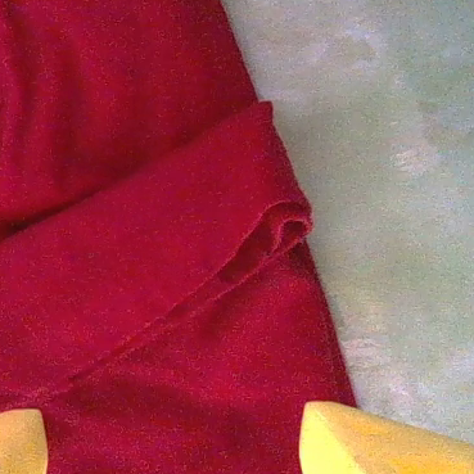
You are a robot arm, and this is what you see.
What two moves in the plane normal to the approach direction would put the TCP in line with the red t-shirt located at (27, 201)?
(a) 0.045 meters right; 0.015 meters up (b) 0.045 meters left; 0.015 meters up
b
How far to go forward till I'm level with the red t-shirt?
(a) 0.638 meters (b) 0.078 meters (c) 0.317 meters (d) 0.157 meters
b
